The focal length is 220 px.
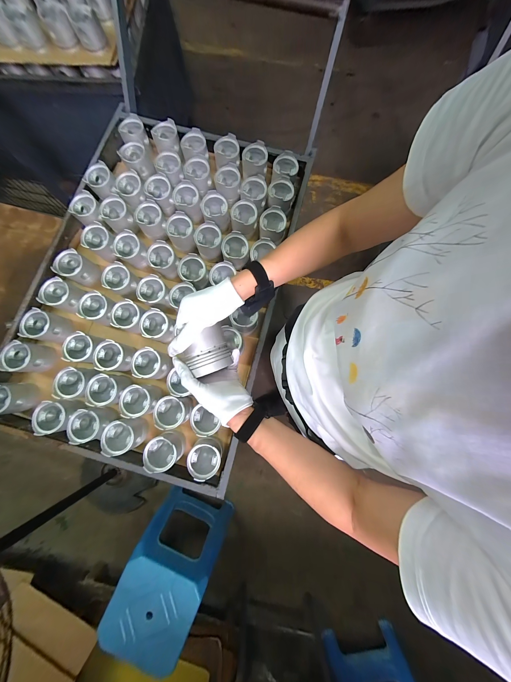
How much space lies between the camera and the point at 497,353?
0.128m

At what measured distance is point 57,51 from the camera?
0.786 meters

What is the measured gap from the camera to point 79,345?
2.126 ft

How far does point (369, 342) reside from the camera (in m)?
0.210

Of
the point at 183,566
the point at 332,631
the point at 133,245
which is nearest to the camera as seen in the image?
the point at 133,245

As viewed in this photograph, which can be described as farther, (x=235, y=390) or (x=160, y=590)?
(x=160, y=590)

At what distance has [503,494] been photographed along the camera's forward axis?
0.126 m

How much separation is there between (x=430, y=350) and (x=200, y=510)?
1.210 meters

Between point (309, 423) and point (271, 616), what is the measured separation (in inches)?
52.99

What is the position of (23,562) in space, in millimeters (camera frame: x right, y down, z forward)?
(-1191, 1132, 1110)

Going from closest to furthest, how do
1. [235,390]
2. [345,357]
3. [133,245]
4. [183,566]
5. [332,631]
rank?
[345,357], [235,390], [133,245], [183,566], [332,631]

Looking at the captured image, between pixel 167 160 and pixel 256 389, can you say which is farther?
pixel 256 389

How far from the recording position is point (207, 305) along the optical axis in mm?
347

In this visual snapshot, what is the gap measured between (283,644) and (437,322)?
1.482 meters

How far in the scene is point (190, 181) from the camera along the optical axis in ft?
2.243

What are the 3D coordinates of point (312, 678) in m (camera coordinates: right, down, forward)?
(0.216, 1.276, 0.819)

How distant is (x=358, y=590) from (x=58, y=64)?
2727 millimetres

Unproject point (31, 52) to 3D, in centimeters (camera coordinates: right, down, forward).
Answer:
(-81.3, -104.9, 78.7)

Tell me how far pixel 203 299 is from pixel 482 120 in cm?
32.8

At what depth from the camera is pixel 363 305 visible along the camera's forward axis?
0.736 ft

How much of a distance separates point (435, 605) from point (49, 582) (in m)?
1.678

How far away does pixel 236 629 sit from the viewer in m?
0.937

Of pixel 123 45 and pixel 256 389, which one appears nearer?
pixel 123 45
